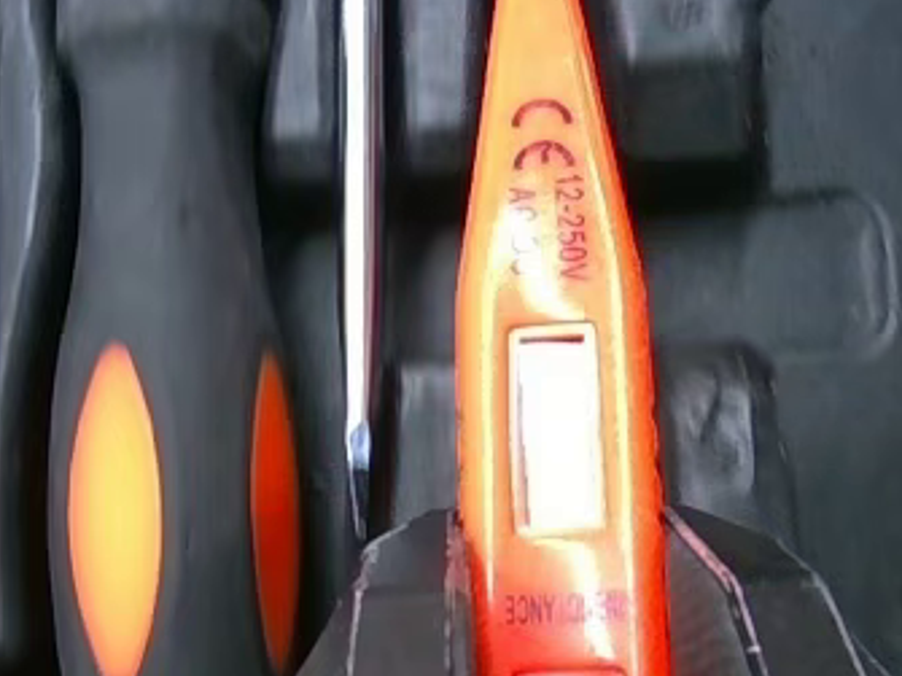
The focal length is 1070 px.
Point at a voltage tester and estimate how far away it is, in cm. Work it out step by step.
Location: (556, 354)
Edge pixels: (459, 418), (653, 407)
Apparent size = √((653 − 459)² + (418 − 407)²) = 194 px
True size ≈ 1.7 cm
Depth = focal length × true size / apparent size = 1070 × 1.7 / 194 = 9.4 cm
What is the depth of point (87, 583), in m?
0.104
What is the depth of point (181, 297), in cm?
10.9
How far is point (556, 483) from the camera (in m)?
0.091
